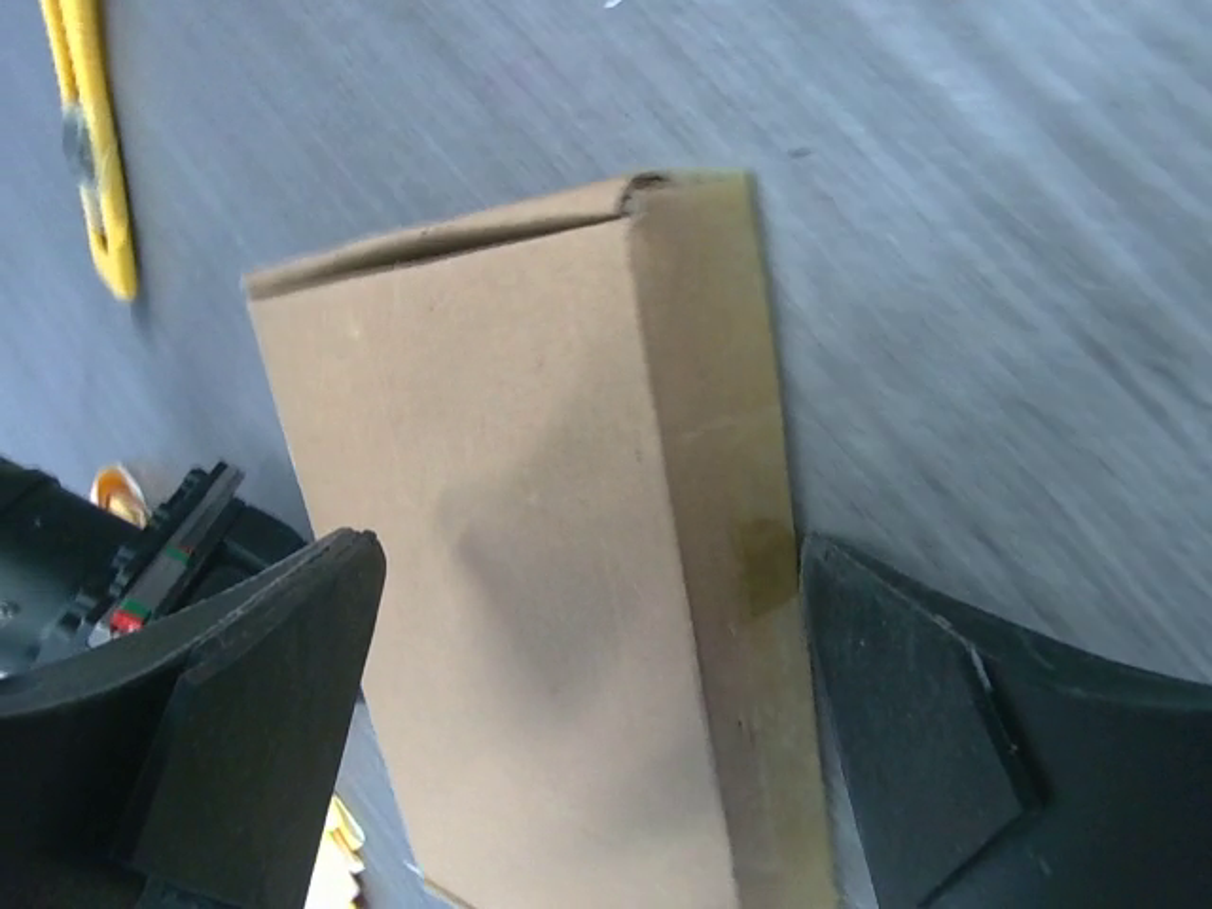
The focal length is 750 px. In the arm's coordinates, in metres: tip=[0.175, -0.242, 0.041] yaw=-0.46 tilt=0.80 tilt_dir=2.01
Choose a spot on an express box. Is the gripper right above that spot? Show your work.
Express box: at (531, 548)
Going straight down, the gripper lands at: (591, 549)
Error right in the image ≈ -0.009 m
Error up in the image ≈ 0.001 m
Image right, in the arm's axes = (cos(yaw), sin(yaw)) = (cos(-0.46), sin(-0.46)) = (0.896, -0.444)
Image up, in the arm's axes = (-sin(yaw), cos(yaw)) = (0.444, 0.896)
Move = error right · image right + error up · image up = -0.009 · (0.896, -0.444) + 0.001 · (0.444, 0.896) = (-0.008, 0.005) m
Target = tip + move = (0.175, -0.242) + (-0.008, 0.005) = (0.167, -0.237) m
Length of the move = √((-0.008)² + 0.005²) = 0.009 m
Lined up (within 0.02 m)? 0.009 < 0.02, so yes
